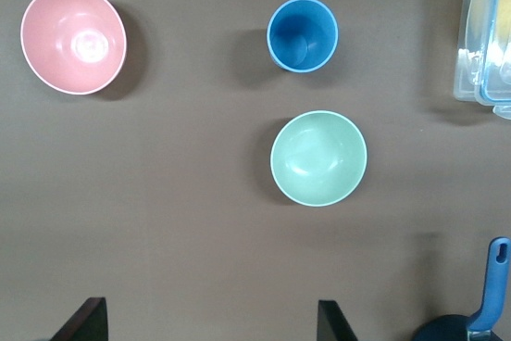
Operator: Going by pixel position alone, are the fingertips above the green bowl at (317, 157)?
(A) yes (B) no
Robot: B
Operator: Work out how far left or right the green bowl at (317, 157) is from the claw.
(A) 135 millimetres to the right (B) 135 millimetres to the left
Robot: A
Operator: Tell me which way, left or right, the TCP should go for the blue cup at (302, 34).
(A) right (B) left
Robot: A
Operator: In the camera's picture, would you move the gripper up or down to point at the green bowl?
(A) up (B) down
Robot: A
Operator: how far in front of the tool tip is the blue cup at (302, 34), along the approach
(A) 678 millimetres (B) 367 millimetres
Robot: B
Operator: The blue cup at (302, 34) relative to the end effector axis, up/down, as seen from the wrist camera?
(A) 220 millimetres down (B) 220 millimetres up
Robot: B
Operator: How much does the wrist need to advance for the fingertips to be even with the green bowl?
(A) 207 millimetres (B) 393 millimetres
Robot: B
